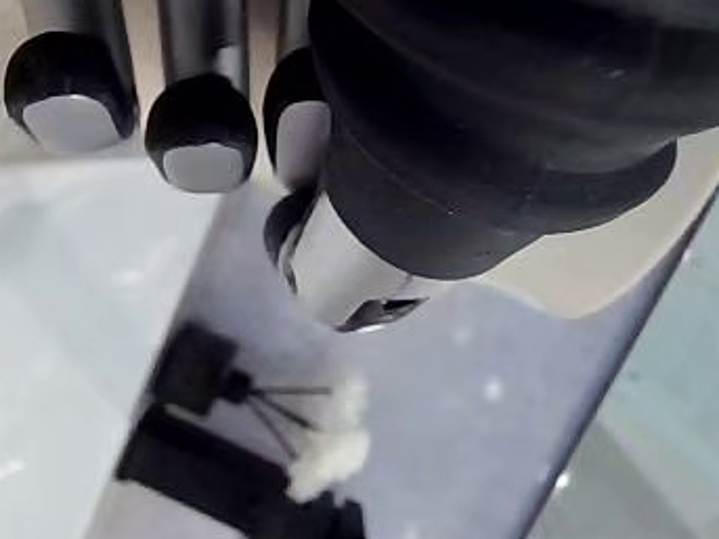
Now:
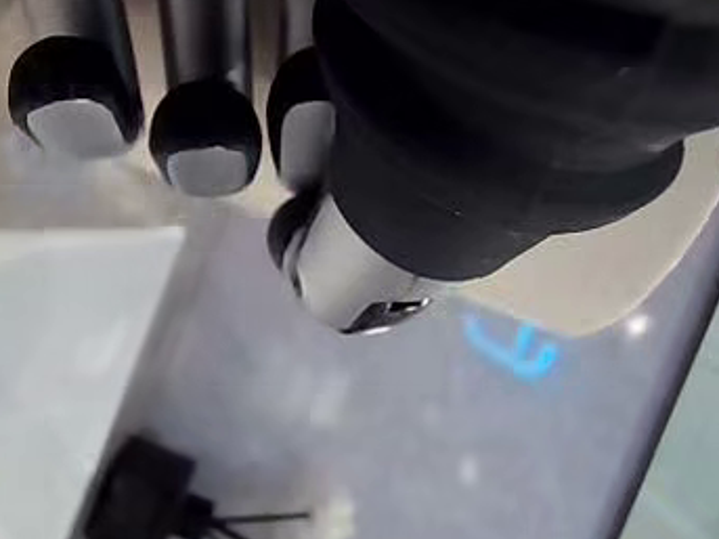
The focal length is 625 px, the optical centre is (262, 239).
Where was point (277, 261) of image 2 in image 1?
on the gripper
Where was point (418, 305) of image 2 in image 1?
on the gripper
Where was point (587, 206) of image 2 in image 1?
on the gripper
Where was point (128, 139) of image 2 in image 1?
on the gripper
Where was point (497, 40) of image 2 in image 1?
on the gripper
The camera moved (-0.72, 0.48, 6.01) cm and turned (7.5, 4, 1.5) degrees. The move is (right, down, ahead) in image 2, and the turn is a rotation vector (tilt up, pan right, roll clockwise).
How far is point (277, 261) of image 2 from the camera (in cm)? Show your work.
Match in image 1: it moves with the camera, so can't triangulate
Estimated depth ≈ 13.2 cm
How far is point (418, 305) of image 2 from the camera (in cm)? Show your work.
Match in image 1: it moves with the camera, so can't triangulate
Estimated depth ≈ 11.2 cm
